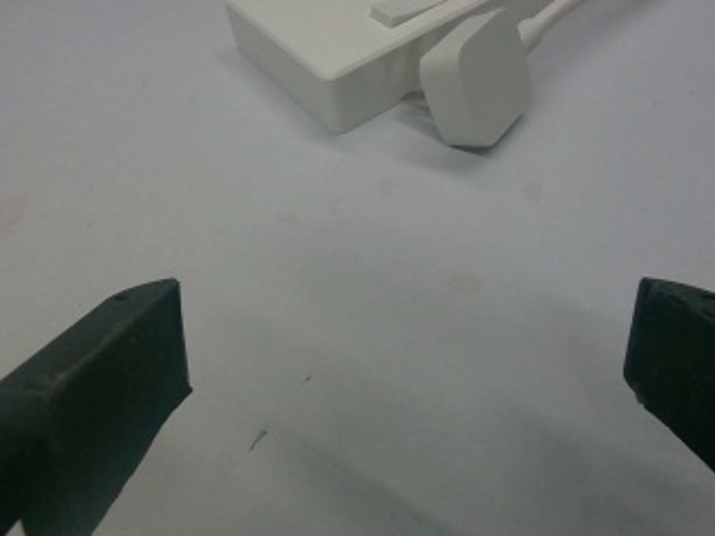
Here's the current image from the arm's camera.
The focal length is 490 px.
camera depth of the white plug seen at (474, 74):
150 mm
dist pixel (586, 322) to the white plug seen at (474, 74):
82 mm
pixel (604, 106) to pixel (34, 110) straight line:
240 mm
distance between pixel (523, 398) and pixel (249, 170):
121 mm
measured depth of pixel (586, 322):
129 mm
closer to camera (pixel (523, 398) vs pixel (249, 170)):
pixel (523, 398)
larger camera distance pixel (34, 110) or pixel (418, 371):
pixel (34, 110)
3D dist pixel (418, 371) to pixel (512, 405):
24 mm
